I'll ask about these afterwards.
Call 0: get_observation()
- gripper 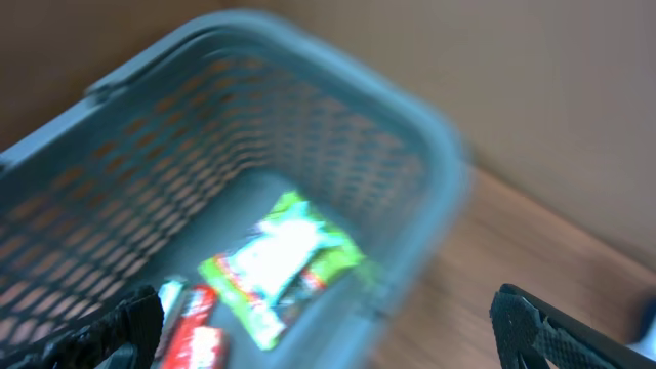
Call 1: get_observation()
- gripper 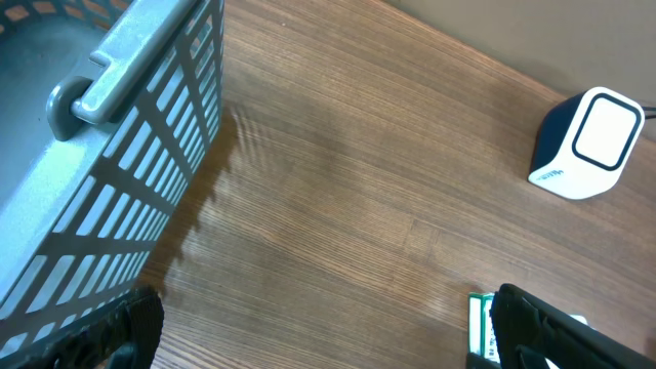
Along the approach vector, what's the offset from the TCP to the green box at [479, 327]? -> 21.3 centimetres
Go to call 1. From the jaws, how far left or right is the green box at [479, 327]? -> Right 18.2 centimetres
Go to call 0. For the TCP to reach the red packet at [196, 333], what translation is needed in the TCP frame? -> Left 15.9 centimetres, then down 26.4 centimetres, then forward 20.9 centimetres
